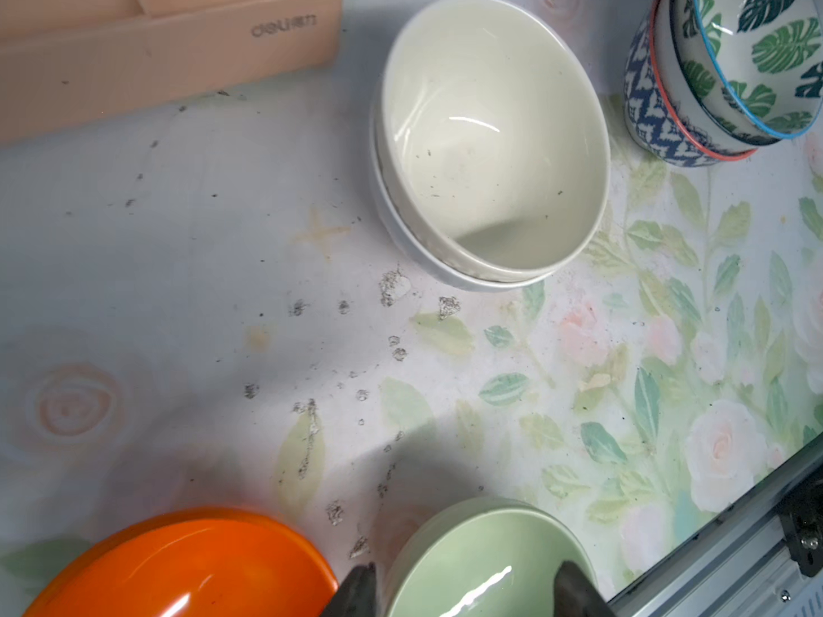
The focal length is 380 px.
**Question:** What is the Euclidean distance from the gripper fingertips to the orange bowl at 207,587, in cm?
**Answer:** Something like 15.4 centimetres.

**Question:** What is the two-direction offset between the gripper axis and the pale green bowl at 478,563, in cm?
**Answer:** The gripper should go 0.6 centimetres right and 10.8 centimetres down.

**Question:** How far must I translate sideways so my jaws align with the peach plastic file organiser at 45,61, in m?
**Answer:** 0.157 metres left or so.

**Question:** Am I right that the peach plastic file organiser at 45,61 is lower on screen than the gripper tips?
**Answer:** No.

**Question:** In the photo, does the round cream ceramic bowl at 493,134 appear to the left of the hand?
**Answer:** No

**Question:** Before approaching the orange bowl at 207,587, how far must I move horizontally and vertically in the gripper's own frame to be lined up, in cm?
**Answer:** The alignment correction needed for the orange bowl at 207,587 in the end effector's frame is 12.0 centimetres left and 8.4 centimetres down.

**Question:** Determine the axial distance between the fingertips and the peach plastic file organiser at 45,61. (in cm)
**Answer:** 11.0 centimetres or so.

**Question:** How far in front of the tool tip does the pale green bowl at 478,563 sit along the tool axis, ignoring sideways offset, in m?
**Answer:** Still 0.075 metres.

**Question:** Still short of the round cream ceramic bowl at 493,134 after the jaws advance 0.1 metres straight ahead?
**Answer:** Yes

